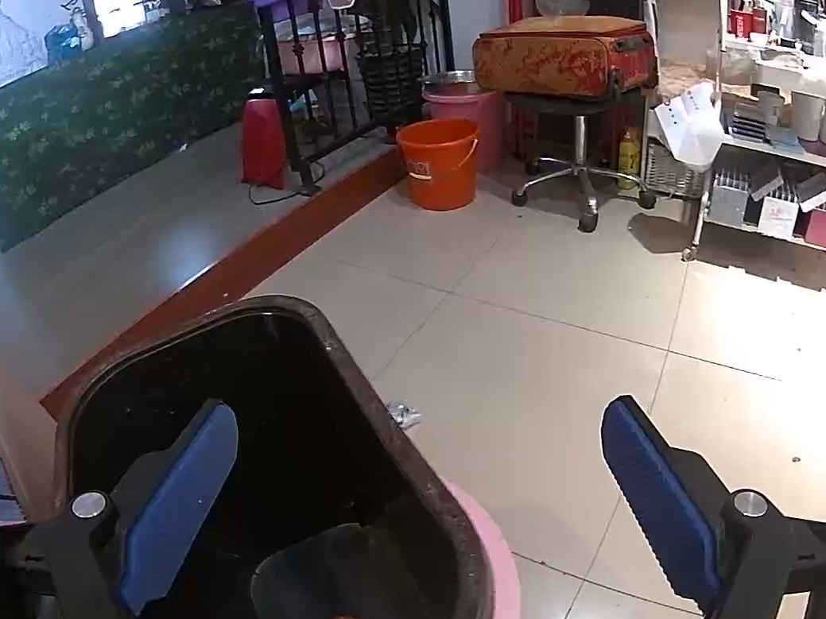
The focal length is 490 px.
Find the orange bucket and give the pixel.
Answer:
(440,164)
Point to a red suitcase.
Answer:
(563,56)
